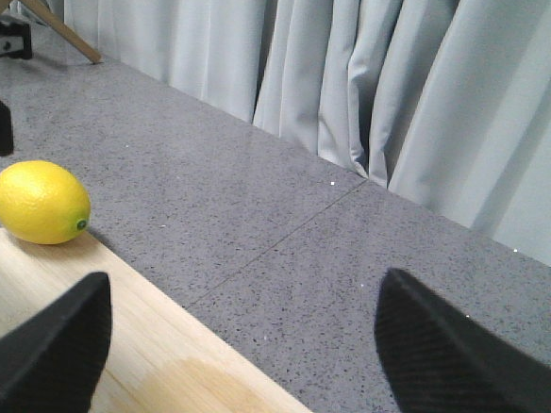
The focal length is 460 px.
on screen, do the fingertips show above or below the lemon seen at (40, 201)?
below
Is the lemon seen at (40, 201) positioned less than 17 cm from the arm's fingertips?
no
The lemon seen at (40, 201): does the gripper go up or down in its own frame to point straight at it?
down
